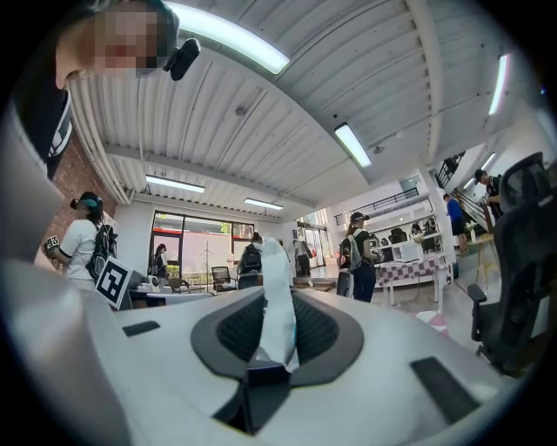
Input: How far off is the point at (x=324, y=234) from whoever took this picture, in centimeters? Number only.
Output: 560.8
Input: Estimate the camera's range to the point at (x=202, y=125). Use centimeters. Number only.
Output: 152.6
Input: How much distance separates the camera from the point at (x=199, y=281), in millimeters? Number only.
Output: 3540
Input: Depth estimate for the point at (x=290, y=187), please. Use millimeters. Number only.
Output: 3550
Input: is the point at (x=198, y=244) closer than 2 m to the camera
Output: no
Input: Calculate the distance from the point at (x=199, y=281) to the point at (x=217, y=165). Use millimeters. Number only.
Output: 3479
